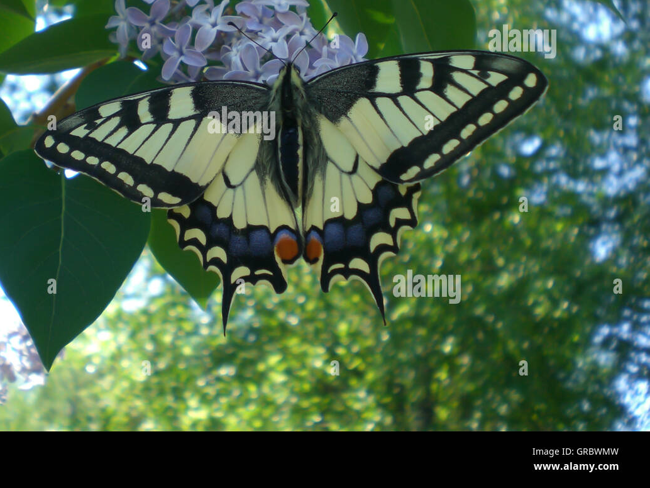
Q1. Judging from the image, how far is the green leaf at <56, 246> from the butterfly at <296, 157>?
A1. About 1.9 inches.

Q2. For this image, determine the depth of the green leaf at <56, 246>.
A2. About 6.1 inches.

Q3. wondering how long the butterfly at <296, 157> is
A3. About 3.2 inches.

